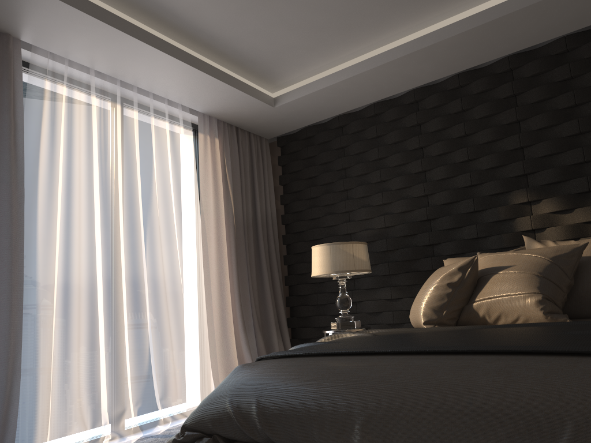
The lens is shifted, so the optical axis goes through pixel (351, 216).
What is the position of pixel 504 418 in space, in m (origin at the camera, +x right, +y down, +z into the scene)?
(0.42, 0.55, 1.38)

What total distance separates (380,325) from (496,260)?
5.50 feet

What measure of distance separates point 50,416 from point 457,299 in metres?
2.45

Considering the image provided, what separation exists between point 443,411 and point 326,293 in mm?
3141

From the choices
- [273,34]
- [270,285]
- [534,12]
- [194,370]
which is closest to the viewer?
[534,12]

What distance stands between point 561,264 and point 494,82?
68.6 inches

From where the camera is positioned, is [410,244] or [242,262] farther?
[242,262]

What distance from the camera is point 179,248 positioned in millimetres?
4021

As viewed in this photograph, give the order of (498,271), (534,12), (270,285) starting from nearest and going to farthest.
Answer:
(498,271) < (534,12) < (270,285)

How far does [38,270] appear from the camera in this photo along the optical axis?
9.77ft

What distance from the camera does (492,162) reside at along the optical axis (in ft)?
12.3

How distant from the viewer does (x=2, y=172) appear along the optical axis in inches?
111

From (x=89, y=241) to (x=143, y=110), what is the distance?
1.13m

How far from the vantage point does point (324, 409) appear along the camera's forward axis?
1.74m

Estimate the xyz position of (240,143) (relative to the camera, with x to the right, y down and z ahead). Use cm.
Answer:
(-104, -69, 477)

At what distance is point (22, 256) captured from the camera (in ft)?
9.34

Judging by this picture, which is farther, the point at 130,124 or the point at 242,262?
the point at 242,262

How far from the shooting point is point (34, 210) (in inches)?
119

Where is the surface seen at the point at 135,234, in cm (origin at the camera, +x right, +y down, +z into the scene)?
(-153, 13, 360)

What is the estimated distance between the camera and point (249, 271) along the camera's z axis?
453 cm

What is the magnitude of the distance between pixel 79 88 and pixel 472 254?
9.72 feet

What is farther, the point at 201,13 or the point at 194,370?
the point at 194,370

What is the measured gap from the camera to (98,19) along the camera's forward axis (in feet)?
9.54
